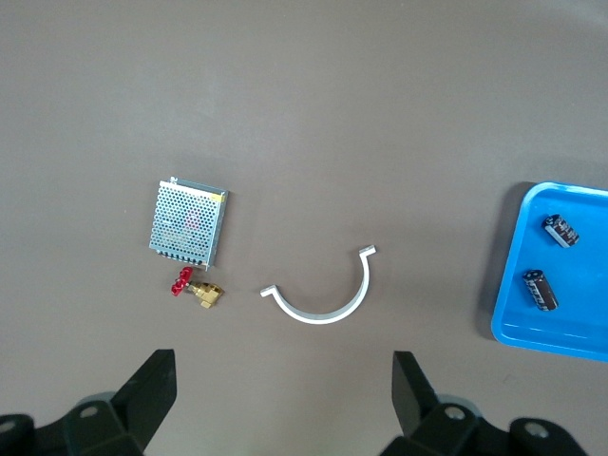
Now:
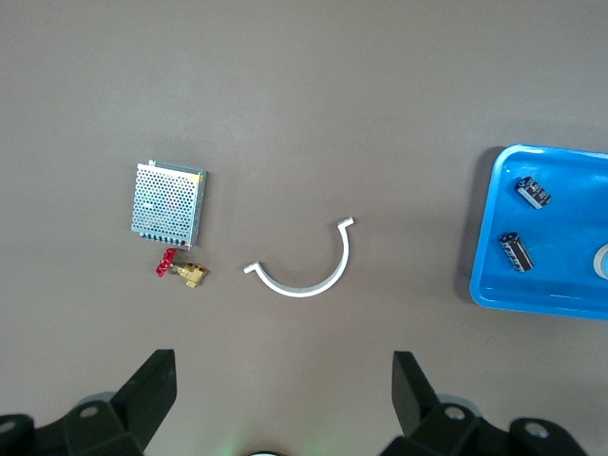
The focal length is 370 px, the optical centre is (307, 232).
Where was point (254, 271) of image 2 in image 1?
[270, 295]
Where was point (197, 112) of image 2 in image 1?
[222, 131]
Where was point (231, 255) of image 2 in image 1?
[248, 277]
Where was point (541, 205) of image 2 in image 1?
[569, 245]
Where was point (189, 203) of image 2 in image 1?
[210, 223]
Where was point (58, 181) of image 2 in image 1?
[77, 193]
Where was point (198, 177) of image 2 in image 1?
[220, 197]
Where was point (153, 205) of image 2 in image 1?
[173, 223]
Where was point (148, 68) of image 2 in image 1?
[176, 85]
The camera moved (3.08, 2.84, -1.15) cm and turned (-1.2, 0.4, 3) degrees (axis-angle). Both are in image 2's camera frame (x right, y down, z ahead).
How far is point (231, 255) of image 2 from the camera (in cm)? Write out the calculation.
Match in image 1: (248, 277)
Lens distortion: small
With the camera's turn undone = (248, 277) rotated by (1.2, -0.4, -3) degrees = (248, 272)
Shift in x = 248 - 231 = 17 px
Pixels from centre = 248 - 307 = -59 px
Depth = (focal length * move right - pixels from centre * move ahead) / shift = (370 * 3.08 - (-59) * (-1.15)) / 17 = (1139.6 - 67.85) / 17 = 1071.75 / 17 = 63.0 cm
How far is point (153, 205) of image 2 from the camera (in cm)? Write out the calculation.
Match in image 1: (173, 223)
Lens distortion: small
With the camera's turn undone = (173, 223) rotated by (1.2, -0.4, -3) degrees = (170, 222)
Shift in x = 170 - 153 = 17 px
Pixels from centre = 170 - 307 = -137 px
Depth = (focal length * move right - pixels from centre * move ahead) / shift = (370 * 3.08 - (-137) * (-1.15)) / 17 = (1139.6 - 157.55) / 17 = 982.05 / 17 = 57.8 cm
